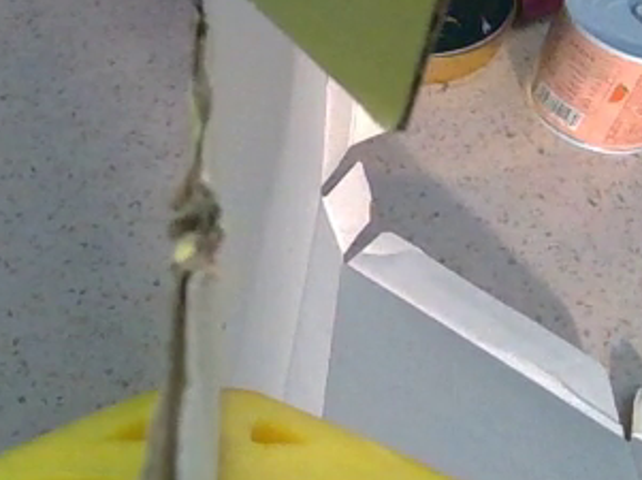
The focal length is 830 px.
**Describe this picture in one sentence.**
A close-up view shows folded cardboard with white flaps on a speckled surface, with a yellow gripper part at the bottom, a green panel at the top, and round containers in the upper right.

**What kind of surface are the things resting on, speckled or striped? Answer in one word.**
Speckled

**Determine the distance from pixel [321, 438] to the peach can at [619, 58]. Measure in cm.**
37.3 centimetres

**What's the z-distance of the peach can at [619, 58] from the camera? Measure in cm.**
41.0 centimetres

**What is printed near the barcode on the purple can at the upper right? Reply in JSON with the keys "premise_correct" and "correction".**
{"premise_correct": false, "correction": "The can with the barcode is not purple; its side is orange-pink."}

